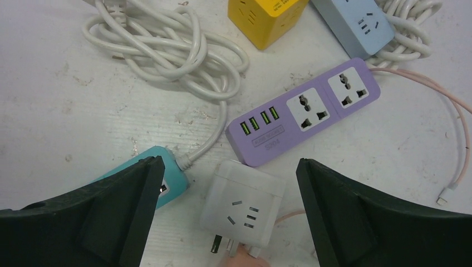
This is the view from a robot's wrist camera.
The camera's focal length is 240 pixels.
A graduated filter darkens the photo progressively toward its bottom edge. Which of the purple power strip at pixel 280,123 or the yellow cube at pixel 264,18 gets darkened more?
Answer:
the purple power strip
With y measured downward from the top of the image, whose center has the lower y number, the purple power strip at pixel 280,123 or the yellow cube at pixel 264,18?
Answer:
the yellow cube
